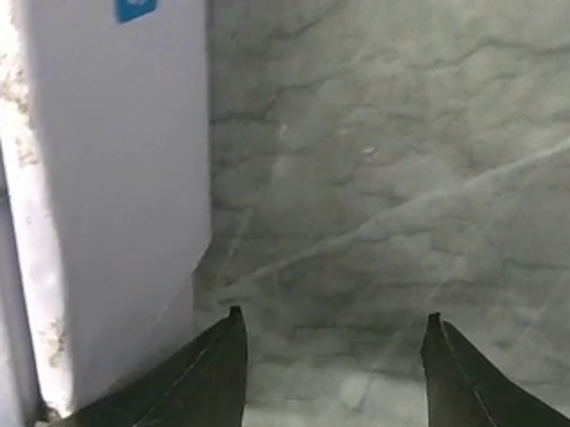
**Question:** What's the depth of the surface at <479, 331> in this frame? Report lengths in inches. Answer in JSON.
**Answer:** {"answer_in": 5.8}

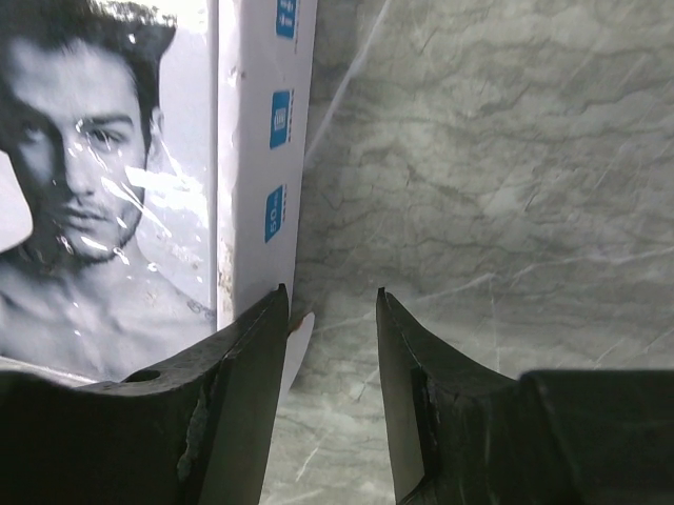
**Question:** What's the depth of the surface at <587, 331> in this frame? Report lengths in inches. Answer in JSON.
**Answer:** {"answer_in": 6.3}

